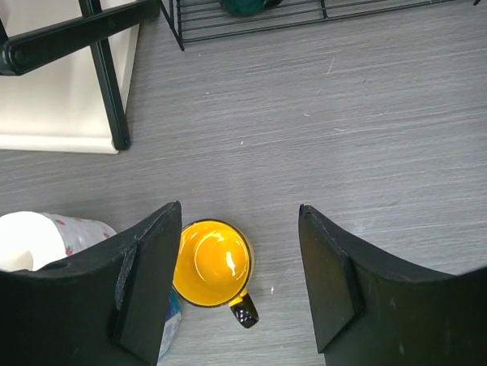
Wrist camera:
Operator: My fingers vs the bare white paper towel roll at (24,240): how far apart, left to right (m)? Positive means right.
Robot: -0.217
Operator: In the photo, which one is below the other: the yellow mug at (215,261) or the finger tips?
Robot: The yellow mug at (215,261)
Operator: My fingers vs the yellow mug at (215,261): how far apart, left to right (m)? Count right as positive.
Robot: -0.034
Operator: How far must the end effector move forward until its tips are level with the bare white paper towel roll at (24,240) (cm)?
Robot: 6.9
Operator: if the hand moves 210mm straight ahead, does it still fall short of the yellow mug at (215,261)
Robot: Nope
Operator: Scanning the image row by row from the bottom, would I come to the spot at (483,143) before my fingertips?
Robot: Nope
